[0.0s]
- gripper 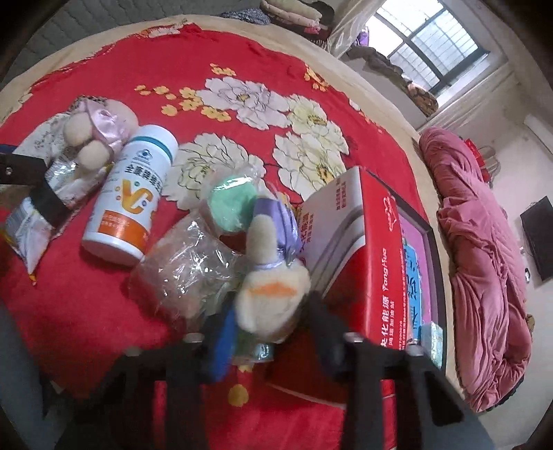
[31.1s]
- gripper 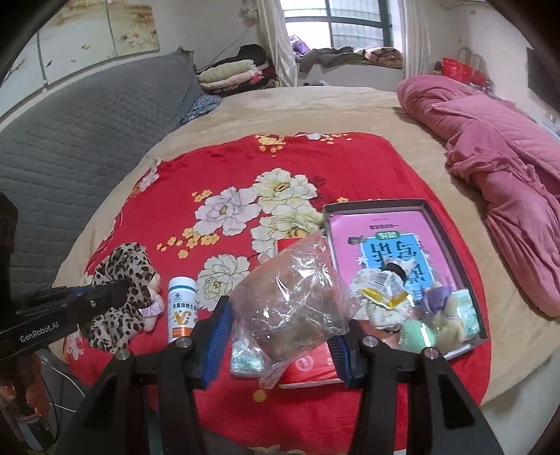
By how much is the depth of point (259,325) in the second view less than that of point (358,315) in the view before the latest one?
21mm
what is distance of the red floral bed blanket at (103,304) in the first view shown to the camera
roughly 105mm
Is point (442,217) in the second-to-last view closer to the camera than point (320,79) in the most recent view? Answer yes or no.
yes
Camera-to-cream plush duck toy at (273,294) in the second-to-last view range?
roughly 110mm
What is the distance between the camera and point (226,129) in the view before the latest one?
roughly 228mm
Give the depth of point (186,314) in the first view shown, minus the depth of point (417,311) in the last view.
-137mm
